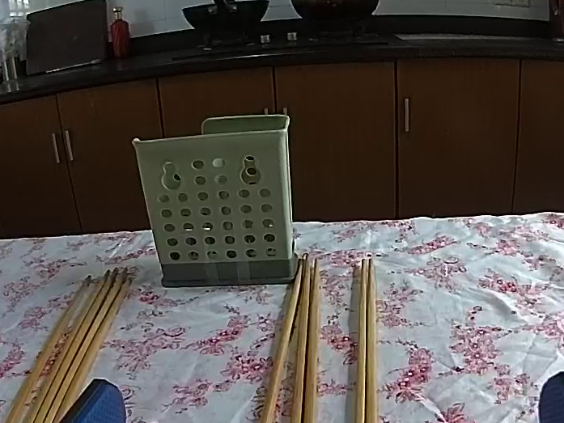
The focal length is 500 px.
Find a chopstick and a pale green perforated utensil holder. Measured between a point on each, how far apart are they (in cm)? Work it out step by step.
Chopstick: pixel (295, 286), depth ≈ 44.0 cm
Pale green perforated utensil holder: pixel (214, 188), depth ≈ 41.9 cm
Difference in the image plane ≈ 10.9 cm
Depth difference = 44.0 - 41.9 = 2.1 cm
Total distance = √(difference in the image plane² + depth difference²) = √(10.9² + 2.1²) = 11.1 cm
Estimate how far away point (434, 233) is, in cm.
55.3
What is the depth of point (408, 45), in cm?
149.0
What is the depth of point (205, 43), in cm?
175.2
